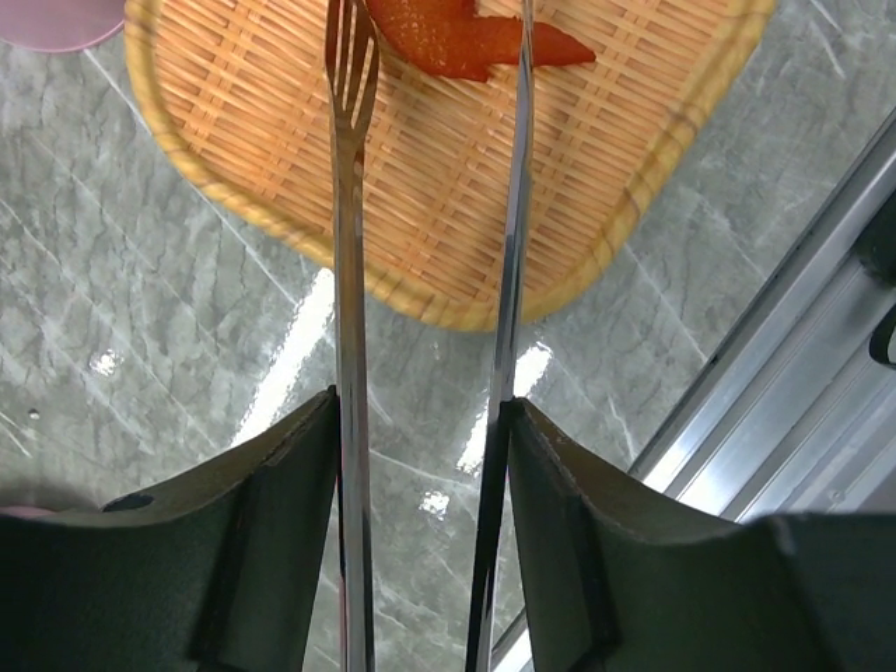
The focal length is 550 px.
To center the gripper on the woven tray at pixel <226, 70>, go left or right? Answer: left
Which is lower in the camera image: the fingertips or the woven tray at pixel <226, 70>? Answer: the fingertips
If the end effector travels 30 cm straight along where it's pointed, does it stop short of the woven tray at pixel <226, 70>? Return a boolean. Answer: false
